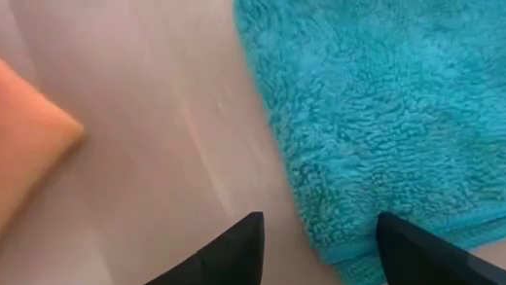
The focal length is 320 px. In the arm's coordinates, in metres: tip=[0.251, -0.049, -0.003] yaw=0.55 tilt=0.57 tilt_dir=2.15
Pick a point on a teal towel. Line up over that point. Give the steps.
Teal towel: pixel (435, 95)
Where the gripper would land: (321, 230)
Gap right in the picture ~ 0.044 m
Gap up in the picture ~ 0.051 m
Picture right, in the arm's axes = (cos(yaw), sin(yaw)) = (cos(0.55), sin(0.55)) = (0.853, 0.523)
Picture up, in the arm's axes = (-sin(yaw), cos(yaw)) = (-0.523, 0.853)
Move = gap right * picture right + gap up * picture up = 0.044 * (0.853, 0.523) + 0.051 * (-0.523, 0.853) = (0.011, 0.067) m
Goal = tip + move = (0.251, -0.049) + (0.011, 0.067) = (0.262, 0.018) m
Distance to move = sqrt(0.011**2 + 0.067**2) = 0.068 m
Lined up before the move (within 0.02 m)? 0.068 >= 0.02, so no
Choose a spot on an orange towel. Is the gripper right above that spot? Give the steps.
Orange towel: pixel (31, 131)
Where the gripper would land: (321, 230)
Gap right in the picture ~ -0.103 m
Gap up in the picture ~ 0.034 m
Picture right, in the arm's axes = (cos(yaw), sin(yaw)) = (cos(0.55), sin(0.55)) = (0.853, 0.523)
Picture up, in the arm's axes = (-sin(yaw), cos(yaw)) = (-0.523, 0.853)
Move = gap right * picture right + gap up * picture up = -0.103 * (0.853, 0.523) + 0.034 * (-0.523, 0.853) = (-0.106, -0.025) m
Goal = tip + move = (0.251, -0.049) + (-0.106, -0.025) = (0.145, -0.074) m
Distance to move = sqrt((-0.106)**2 + (-0.025)**2) = 0.109 m
Lined up (within 0.02 m)? 0.109 >= 0.02, so no
